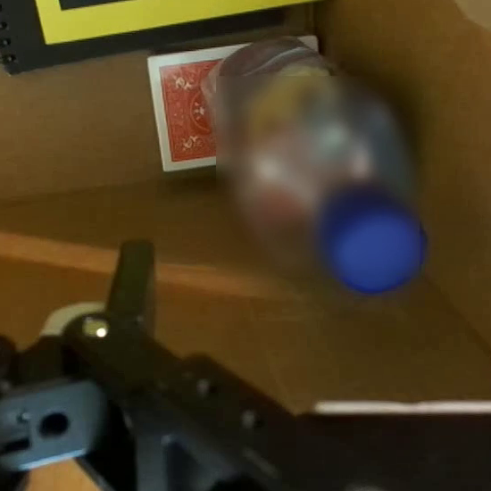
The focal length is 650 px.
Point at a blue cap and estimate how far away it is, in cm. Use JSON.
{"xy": [373, 243], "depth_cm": 19.0}
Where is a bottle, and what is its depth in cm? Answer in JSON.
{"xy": [313, 155], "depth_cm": 22.7}
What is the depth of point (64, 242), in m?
0.324
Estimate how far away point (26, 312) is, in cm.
26.5
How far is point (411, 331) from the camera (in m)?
0.223
